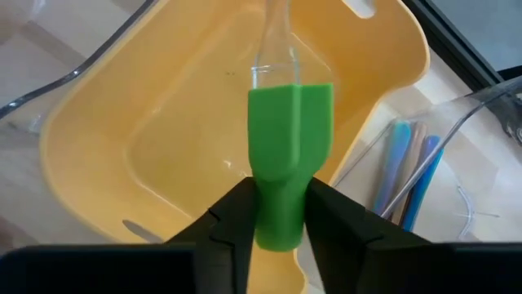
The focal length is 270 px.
<question>hmm, the orange plastic tray seen at (106, 155)... left of my hand or right? Reply in plain English.</question>
<answer>Left, that's it.</answer>
<question>Along the gripper's pointing direction, would the orange plastic tray seen at (106, 155) lie beyond a 3.3 centimetres advance?</question>
<answer>yep</answer>
